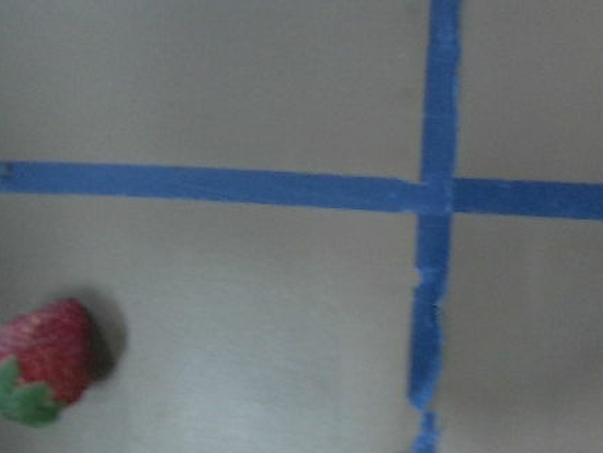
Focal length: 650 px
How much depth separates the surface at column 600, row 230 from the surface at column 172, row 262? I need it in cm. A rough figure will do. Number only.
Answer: 3
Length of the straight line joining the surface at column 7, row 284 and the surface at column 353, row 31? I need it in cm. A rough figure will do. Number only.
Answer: 14
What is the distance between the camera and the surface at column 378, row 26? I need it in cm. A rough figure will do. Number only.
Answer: 19
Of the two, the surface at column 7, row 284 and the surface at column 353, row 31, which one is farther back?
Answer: surface at column 7, row 284
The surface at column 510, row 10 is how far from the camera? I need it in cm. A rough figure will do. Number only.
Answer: 18
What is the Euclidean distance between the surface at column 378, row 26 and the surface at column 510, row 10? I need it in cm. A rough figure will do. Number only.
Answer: 4
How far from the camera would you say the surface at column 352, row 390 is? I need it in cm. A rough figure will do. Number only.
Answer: 19
